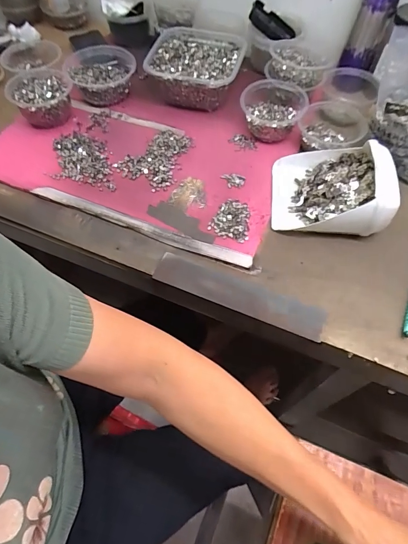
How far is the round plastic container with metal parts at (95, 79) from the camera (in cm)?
70.2
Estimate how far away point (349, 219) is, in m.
0.517
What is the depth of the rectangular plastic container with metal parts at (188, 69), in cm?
70.1
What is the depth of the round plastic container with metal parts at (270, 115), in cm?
64.9
